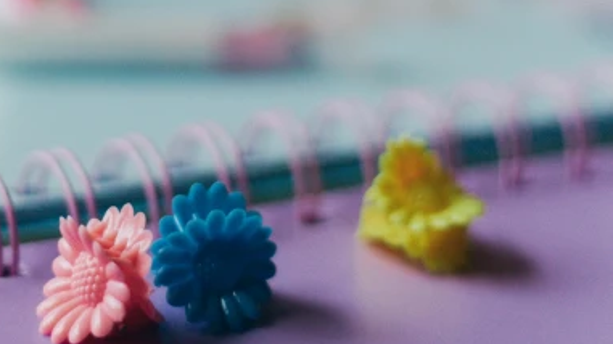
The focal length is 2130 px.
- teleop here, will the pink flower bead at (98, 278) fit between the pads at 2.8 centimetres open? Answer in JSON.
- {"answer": true}
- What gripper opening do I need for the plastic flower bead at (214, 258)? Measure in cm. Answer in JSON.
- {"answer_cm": 1.3}
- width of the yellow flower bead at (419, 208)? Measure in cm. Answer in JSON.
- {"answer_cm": 1.3}
